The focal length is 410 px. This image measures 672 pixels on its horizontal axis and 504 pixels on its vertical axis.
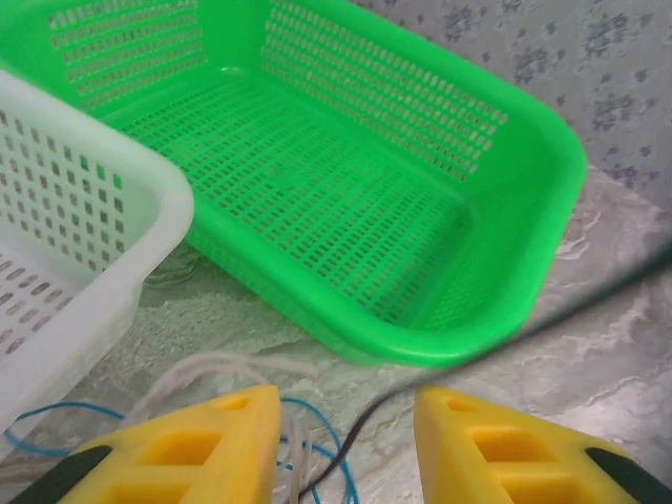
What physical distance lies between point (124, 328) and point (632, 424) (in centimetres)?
33.3

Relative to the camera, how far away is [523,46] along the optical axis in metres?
0.522

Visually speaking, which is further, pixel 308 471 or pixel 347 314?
pixel 308 471

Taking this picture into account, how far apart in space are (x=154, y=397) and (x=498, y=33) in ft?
1.869

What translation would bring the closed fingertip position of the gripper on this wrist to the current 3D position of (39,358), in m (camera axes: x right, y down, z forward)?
(-0.097, -0.001, 0.037)

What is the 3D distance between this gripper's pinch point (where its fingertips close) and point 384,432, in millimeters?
165

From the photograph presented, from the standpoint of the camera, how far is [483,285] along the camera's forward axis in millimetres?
230

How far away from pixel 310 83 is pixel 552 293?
0.294 m

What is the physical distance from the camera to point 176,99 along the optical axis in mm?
380

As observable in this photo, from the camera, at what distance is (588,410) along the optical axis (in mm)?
275

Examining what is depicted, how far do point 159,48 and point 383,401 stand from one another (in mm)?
349

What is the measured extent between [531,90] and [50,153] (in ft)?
1.790

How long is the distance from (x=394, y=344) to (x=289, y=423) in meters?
0.102

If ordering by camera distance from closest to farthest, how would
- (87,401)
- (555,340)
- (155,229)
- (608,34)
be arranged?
(155,229), (87,401), (555,340), (608,34)

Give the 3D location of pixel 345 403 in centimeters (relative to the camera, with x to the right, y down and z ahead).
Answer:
(0.3, 9.0, 24.6)

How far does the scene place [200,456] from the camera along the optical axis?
0.072 metres

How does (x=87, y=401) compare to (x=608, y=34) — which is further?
(x=608, y=34)

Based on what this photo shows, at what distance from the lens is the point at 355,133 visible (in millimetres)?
398

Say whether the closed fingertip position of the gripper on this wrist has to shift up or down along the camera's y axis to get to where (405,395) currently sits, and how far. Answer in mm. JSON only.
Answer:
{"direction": "down", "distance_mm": 54}

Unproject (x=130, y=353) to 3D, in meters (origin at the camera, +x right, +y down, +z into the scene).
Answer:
(-0.123, 0.059, 0.239)

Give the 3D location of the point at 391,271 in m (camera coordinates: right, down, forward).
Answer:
(0.037, 0.014, 0.308)

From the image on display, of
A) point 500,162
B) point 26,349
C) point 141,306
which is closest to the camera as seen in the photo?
point 26,349

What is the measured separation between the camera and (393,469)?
229mm

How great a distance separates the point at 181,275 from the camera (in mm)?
276

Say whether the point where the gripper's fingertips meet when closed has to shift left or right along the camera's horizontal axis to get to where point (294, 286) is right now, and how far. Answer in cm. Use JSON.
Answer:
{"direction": "left", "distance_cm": 2.1}

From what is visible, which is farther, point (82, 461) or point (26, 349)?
point (26, 349)

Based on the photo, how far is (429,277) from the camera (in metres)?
0.312
